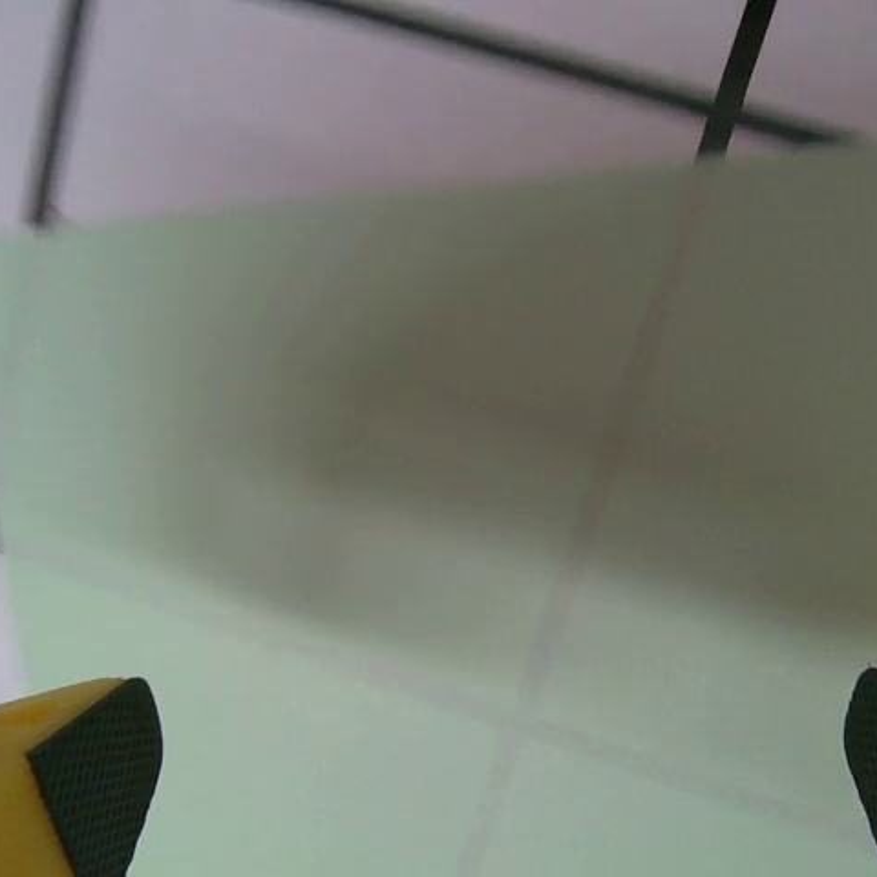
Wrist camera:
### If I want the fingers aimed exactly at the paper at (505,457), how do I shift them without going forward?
right 0.1 cm / up 2.0 cm

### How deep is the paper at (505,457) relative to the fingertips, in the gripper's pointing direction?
3.4 cm

